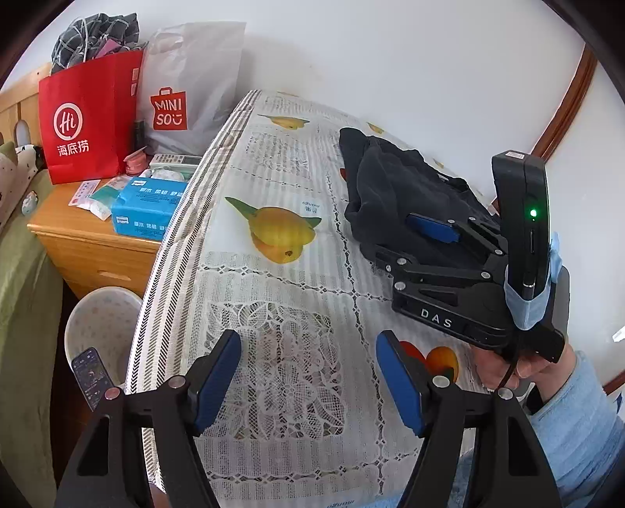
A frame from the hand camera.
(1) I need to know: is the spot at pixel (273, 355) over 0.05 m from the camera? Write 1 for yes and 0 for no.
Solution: 1
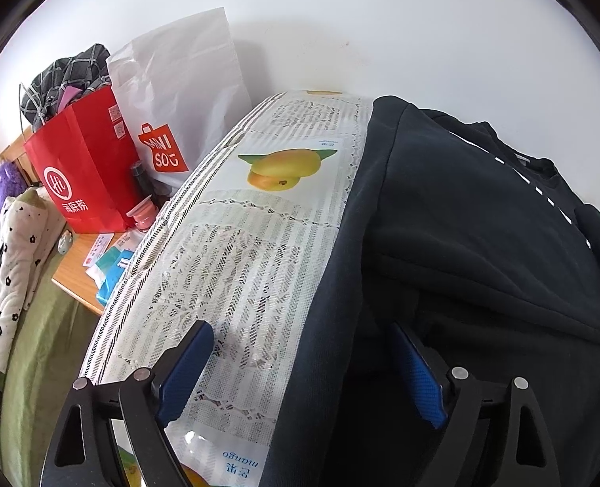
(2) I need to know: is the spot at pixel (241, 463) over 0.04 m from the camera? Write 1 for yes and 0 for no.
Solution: 1
